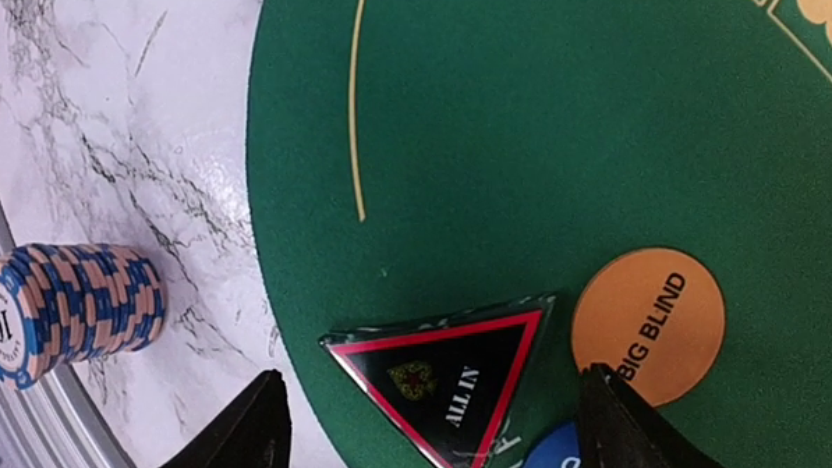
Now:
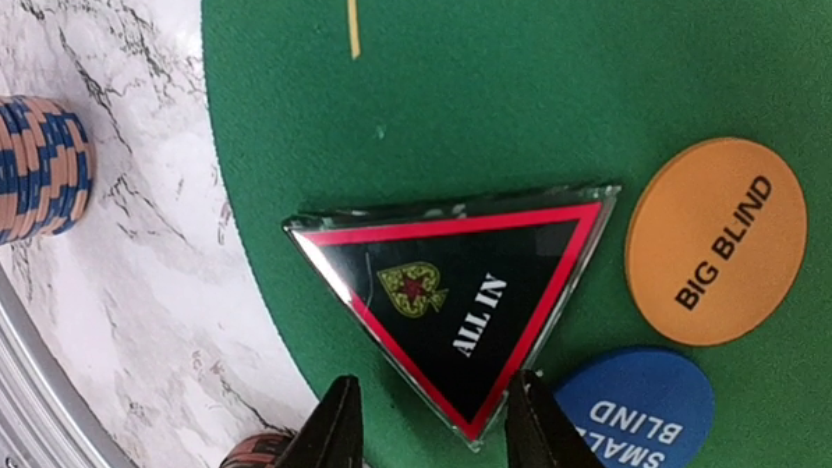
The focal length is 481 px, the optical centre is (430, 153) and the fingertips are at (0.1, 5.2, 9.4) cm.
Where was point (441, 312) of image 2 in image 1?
[434, 395]
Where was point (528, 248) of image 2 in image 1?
[493, 346]
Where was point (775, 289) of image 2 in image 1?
[701, 359]
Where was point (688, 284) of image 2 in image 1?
[624, 361]
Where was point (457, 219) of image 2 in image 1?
[442, 329]
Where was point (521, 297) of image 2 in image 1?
[491, 381]
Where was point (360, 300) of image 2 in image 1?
[376, 390]
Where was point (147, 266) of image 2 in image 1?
[211, 375]
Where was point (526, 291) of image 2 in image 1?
[494, 376]
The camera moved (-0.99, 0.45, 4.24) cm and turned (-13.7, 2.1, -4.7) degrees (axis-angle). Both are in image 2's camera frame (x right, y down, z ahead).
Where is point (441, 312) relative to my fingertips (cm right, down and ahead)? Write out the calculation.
In image 1: (434, 395)
Lens distortion: too large to triangulate
Estimated depth ≈ 9.4 cm
Right of the camera = (x - centre x) * depth / focal length = (441 - 430) * 9.4 / 481 = 0.2 cm
Down from the camera = (y - centre y) * depth / focal length = (312 - 153) * 9.4 / 481 = 3.1 cm
Offset = (right, down, depth) - fingertips = (0.2, 3.1, 9.4) - (0.1, 5.2, 9.4) = (0.1, -2.1, 0.0) cm
Would closing now pinch that exact spot? maybe
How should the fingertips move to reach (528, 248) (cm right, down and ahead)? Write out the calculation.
In image 1: (493, 346)
Lens distortion: small
Without the rotation = (493, 346) rotated by (13.7, -2.1, 4.7) degrees = (461, 225)
Disparity in x = 461 - 528 = -67 px
Pixels from centre = 461 - 430 = 31 px
Depth = (focal length * move right - pixels from centre * move ahead) / disparity = (481 * (-0.99) - 31 * 4.24) / (-67) = (-476.19 - 131.44) / (-67) = -607.63 / (-67) = 9.1 cm
Right of the camera = (x - centre x) * depth / focal length = (528 - 430) * 9.1 / 481 = 1.9 cm
Down from the camera = (y - centre y) * depth / focal length = (248 - 153) * 9.1 / 481 = 1.8 cm
Offset = (right, down, depth) - fingertips = (1.9, 1.8, 9.1) - (0.1, 5.2, 9.4) = (1.8, -3.4, -0.3) cm
Would closing now pinch that exact spot? no
